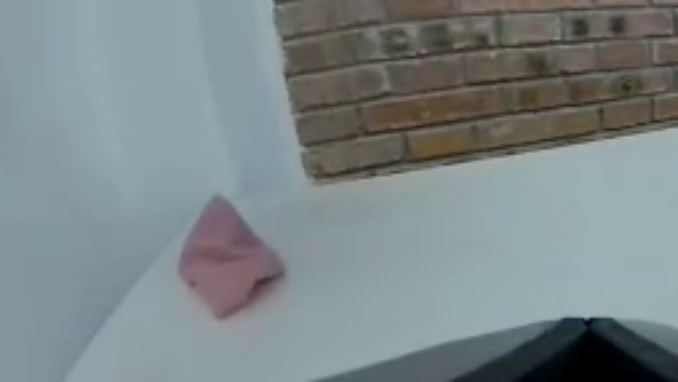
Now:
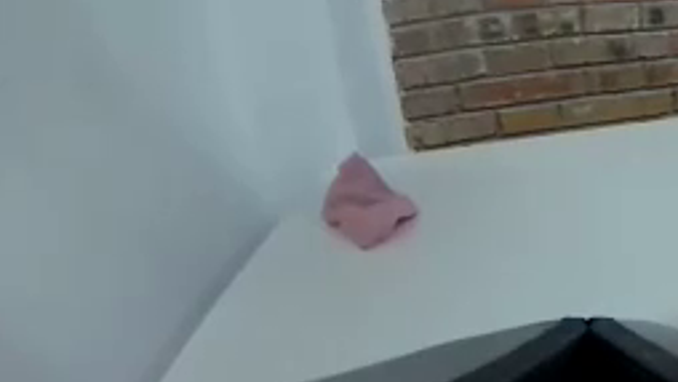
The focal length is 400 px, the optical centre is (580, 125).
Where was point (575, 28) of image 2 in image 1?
[490, 40]
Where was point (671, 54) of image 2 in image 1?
[596, 69]
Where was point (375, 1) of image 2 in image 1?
[266, 11]
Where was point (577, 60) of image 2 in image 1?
[493, 75]
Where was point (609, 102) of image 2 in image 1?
[530, 122]
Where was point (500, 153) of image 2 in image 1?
[395, 187]
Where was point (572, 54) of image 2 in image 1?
[487, 69]
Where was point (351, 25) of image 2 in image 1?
[231, 39]
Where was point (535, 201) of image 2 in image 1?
[423, 253]
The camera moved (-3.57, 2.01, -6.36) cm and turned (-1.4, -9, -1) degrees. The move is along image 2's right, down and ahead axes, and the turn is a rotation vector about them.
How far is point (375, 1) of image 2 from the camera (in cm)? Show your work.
In image 1: (266, 11)
Lens distortion: too large to triangulate
Depth by eye ~ 64.0 cm
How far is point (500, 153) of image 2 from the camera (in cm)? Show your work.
In image 1: (395, 187)
Lens distortion: too large to triangulate
Depth by eye ~ 52.9 cm
